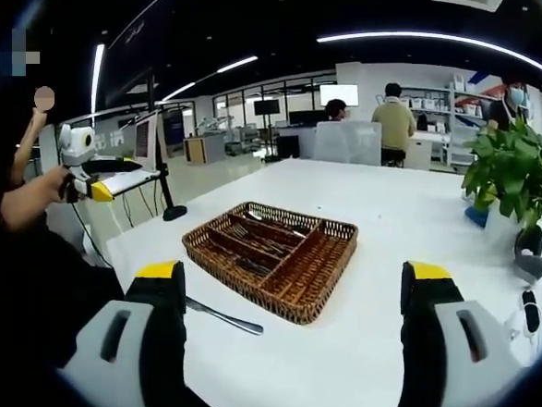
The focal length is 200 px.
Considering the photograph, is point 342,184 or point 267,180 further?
point 267,180

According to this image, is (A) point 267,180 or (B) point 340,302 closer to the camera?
(B) point 340,302

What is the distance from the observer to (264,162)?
4756 millimetres

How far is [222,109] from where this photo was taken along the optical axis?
578.2cm

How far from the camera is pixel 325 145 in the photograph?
1.208 m

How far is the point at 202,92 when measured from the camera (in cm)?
549.8

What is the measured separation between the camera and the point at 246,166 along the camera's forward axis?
461.1 cm

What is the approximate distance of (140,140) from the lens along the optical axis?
0.746 meters

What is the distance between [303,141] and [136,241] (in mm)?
4481

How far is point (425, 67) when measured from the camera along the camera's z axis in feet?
9.161

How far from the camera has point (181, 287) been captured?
0.304ft

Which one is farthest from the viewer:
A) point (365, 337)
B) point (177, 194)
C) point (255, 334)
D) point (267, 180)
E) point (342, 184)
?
point (177, 194)

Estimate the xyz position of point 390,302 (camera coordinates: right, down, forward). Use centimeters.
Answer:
(20.2, 18.4, 26.6)

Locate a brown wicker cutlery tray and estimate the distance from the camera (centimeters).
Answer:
(273,260), 37.7 centimeters

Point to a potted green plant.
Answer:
(519,174)

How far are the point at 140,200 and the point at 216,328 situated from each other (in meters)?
3.785

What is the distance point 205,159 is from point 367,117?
464.5 centimetres

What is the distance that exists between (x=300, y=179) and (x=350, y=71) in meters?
5.257

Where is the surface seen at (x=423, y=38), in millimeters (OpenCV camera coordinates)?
(3090, -3324, 1940)
